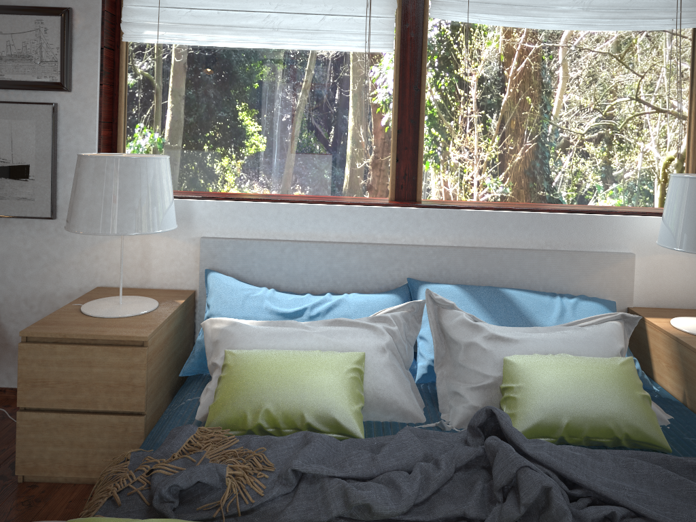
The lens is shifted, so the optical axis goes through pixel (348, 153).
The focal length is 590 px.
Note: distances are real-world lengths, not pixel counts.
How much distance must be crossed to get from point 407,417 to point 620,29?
1902 mm

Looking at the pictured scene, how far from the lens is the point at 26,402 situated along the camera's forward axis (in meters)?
1.97

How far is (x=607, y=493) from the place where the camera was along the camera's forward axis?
1.26 meters

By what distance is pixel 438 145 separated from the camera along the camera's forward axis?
2.72 metres

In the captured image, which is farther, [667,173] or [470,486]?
[667,173]

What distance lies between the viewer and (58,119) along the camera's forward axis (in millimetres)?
2582

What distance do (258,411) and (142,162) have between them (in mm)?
963

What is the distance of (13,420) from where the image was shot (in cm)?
241

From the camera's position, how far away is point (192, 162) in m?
2.72

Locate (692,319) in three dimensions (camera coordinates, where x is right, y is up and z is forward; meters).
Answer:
(1.37, -0.66, 2.36)

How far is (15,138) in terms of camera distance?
2.55 metres

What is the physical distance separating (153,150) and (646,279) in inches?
89.2

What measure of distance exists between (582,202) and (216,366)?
1746mm

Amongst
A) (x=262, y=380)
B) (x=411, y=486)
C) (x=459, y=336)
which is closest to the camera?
(x=411, y=486)

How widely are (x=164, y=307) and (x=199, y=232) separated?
390 mm

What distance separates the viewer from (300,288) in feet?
8.38

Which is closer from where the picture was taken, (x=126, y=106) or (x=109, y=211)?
(x=109, y=211)

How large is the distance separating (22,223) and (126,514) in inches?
63.3

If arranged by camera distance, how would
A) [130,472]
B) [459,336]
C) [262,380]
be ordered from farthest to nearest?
[459,336], [262,380], [130,472]

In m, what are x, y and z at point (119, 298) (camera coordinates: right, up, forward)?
(-0.91, -0.58, 2.35)

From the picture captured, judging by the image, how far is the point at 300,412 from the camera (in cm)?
172

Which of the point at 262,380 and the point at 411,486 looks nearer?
the point at 411,486

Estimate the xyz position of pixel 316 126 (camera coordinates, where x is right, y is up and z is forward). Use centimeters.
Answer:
(-14, 12, 272)
